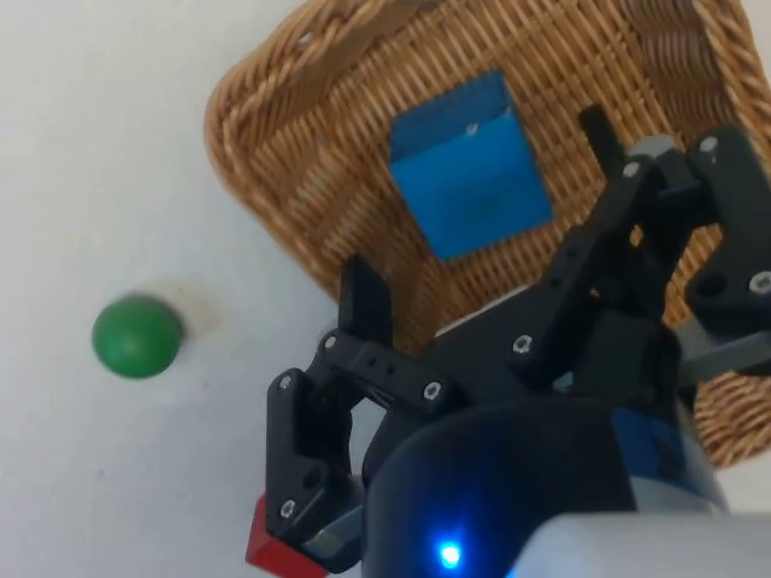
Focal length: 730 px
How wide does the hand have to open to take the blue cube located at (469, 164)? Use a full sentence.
Measured across, the blue cube located at (469, 164) comes to 5.1 centimeters.
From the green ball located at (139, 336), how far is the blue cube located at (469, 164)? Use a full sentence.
The distance of the green ball located at (139, 336) from the blue cube located at (469, 164) is about 19.8 centimeters.
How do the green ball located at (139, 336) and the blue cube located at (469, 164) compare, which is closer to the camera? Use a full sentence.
Between the green ball located at (139, 336) and the blue cube located at (469, 164), the one that comes first in depth is the blue cube.
